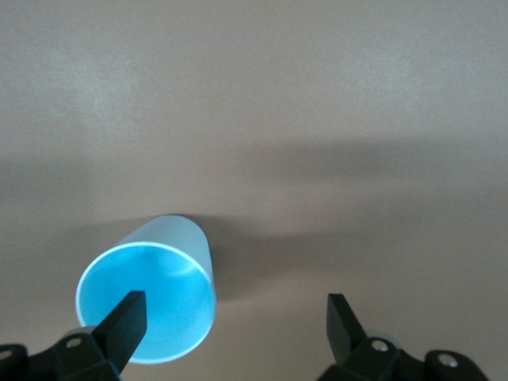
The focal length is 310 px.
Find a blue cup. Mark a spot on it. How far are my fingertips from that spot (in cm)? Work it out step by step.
Where the fingertips would meet: pixel (237, 310), depth ≈ 16.4 cm
Blue cup: pixel (163, 261), depth ≈ 25.2 cm
Forward = object depth − fingertip depth = 25.2 − 16.4 = 8.8 cm
Right of the fingertips ≈ -6.6 cm
Down from the fingertips ≈ -0.7 cm
Total distance = √(forward² + right² + down²) = √(8.8² + (-6.6)² + (-0.7)²) = 11.0 cm
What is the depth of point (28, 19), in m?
0.207
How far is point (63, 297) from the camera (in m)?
0.256
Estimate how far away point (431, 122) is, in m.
0.246
